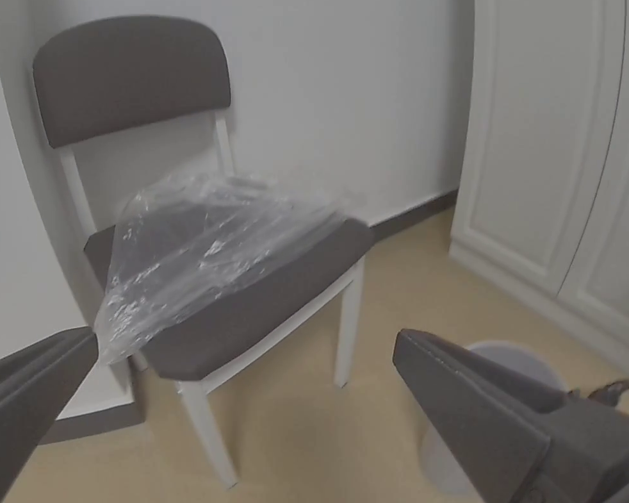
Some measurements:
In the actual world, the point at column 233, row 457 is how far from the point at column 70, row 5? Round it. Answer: 97 cm
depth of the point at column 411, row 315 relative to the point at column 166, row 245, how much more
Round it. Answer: 58 cm
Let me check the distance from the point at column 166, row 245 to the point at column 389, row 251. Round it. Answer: 94 cm
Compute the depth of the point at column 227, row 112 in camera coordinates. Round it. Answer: 70 cm
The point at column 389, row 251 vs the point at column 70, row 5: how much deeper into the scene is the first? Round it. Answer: 83 cm
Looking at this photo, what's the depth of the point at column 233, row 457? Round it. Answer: 65 cm
